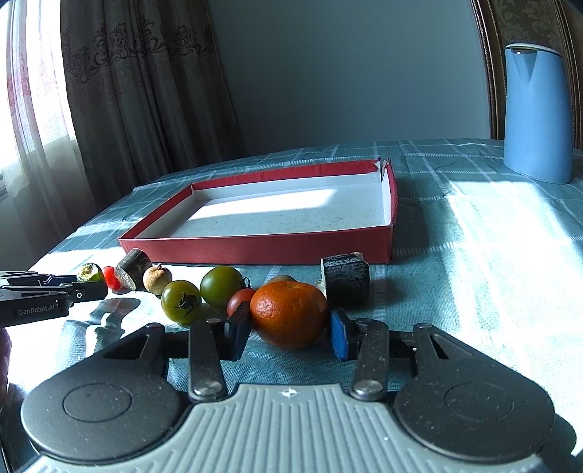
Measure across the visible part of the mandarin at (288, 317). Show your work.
Real span ≈ 3.3 cm
Opposite edges: (288, 281), (288, 348)
Span in pixels = 348 − 281 = 67 px
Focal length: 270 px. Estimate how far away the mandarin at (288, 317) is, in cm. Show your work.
Depth = focal length × real span ÷ span in pixels = 270 × 3.3 ÷ 67 = 13.3 cm
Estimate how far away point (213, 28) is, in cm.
108.6
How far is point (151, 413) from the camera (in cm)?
4.4
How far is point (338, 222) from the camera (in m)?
0.292
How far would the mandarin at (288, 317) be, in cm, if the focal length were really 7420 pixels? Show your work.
Depth = focal length × real span ÷ span in pixels = 7420 × 3.3 ÷ 67 = 365.5 cm
